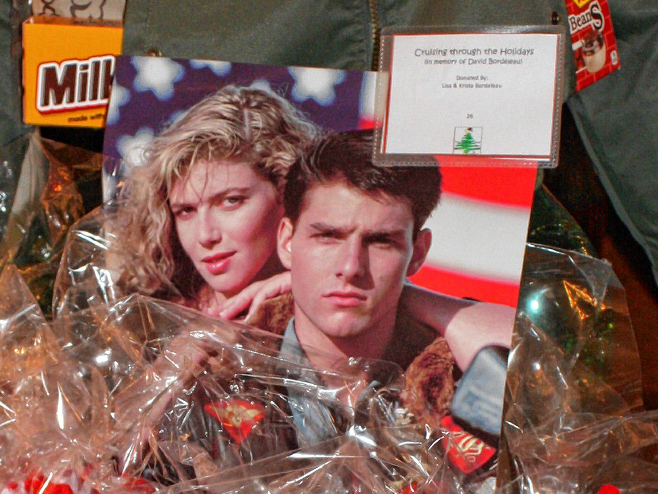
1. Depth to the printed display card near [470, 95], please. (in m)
About 1.319 m.
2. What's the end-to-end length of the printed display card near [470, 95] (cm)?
About 13.4 cm.
